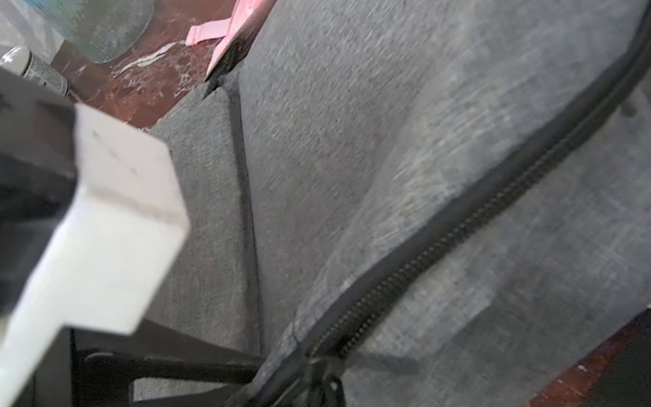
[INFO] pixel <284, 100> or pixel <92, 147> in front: pixel <92, 147>
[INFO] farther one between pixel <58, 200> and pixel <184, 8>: pixel <184, 8>
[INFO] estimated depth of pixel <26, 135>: 62 millimeters
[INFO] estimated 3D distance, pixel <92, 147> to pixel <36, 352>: 34 millimeters
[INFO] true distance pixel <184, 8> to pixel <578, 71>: 578 millimeters
